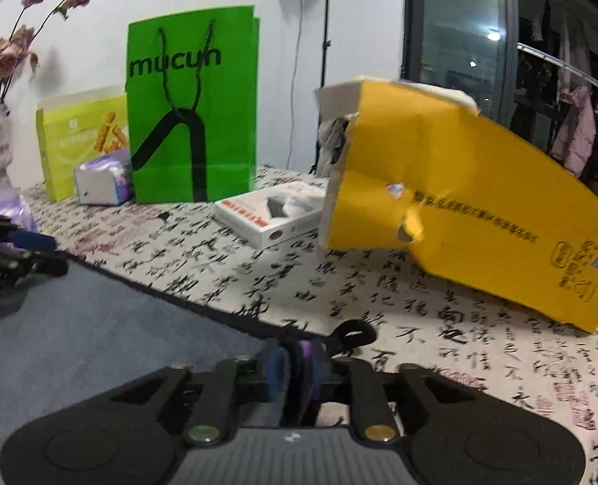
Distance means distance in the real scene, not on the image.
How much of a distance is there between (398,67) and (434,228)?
170.3 centimetres

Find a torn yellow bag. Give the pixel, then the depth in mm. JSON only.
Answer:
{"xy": [473, 209], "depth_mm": 166}

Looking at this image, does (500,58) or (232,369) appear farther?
(500,58)

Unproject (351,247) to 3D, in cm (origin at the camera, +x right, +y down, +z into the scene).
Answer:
(3.2, 0.3, 18.3)

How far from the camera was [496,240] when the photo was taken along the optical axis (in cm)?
17.5

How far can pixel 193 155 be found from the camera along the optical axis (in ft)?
1.229

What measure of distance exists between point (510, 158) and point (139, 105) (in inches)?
16.43

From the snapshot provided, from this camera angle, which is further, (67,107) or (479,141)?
(67,107)

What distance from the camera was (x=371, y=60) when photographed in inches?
56.86

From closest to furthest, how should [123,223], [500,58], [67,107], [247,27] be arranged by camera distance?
[247,27] → [123,223] → [67,107] → [500,58]

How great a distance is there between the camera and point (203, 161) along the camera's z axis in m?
0.379

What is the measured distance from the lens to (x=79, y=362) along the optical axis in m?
0.143

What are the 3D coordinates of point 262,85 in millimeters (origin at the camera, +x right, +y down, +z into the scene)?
(-183, -813, 1385)

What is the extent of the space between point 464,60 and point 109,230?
194.8cm

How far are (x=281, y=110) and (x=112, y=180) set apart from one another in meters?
1.382

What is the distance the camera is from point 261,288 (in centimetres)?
24.2

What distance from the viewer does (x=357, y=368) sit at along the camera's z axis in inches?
3.35

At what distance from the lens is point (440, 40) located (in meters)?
1.363
